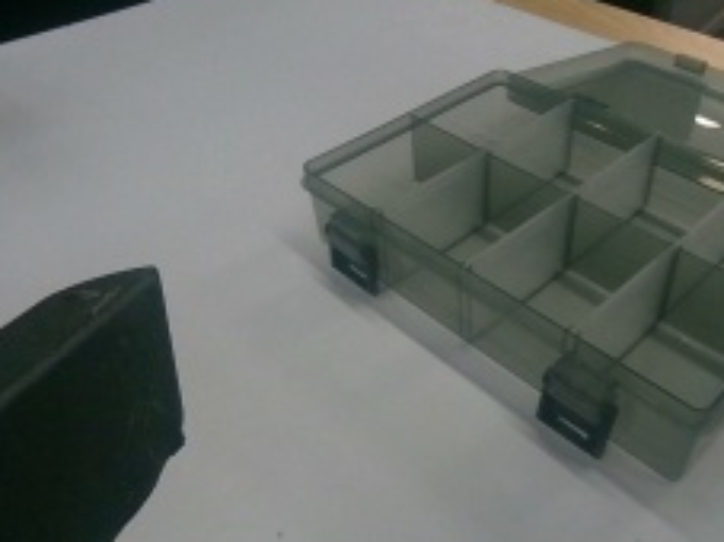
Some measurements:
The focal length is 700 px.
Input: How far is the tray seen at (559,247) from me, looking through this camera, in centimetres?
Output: 28.4 cm
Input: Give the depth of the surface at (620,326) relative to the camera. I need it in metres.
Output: 0.242 m
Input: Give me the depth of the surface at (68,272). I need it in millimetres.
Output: 334 mm
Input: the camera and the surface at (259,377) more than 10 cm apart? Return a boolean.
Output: True
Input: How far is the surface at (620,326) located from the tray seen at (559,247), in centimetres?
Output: 5.3 cm
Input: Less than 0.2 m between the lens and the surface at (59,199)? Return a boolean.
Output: False
